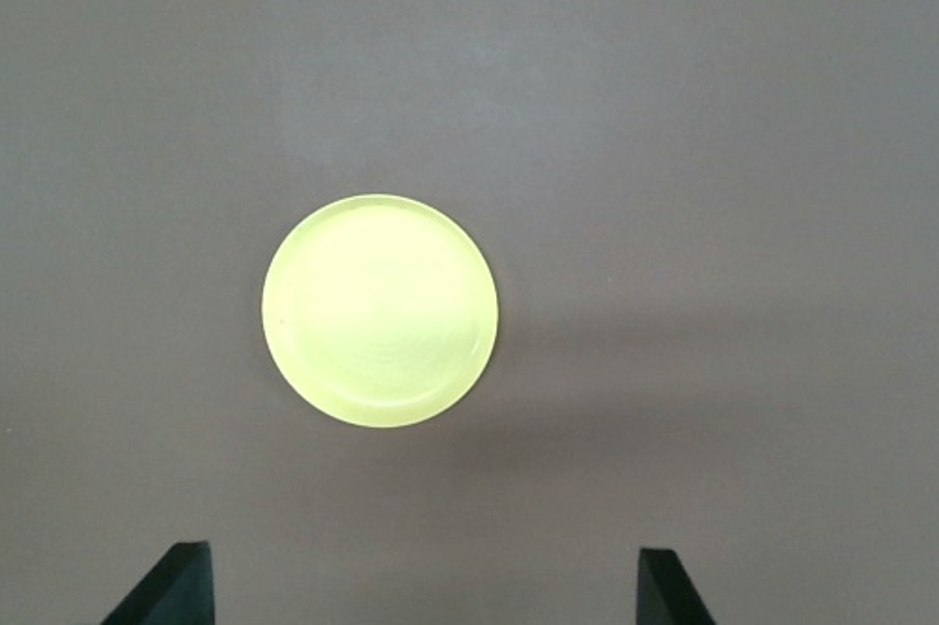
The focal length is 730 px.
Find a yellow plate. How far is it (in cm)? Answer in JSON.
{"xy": [381, 306], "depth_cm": 57.8}
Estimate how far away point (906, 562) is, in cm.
59.5
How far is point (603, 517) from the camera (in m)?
0.600
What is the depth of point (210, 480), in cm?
60.9
